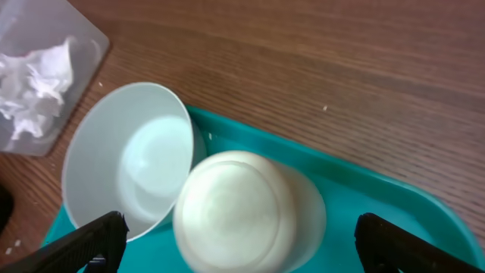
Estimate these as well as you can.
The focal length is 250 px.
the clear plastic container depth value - 0.225 metres.
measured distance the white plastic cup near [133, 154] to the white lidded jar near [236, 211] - 0.164 metres.
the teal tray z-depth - 0.165 metres.
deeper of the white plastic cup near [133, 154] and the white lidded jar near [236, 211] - The white plastic cup.
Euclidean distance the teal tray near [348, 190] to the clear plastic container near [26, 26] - 0.309 metres.
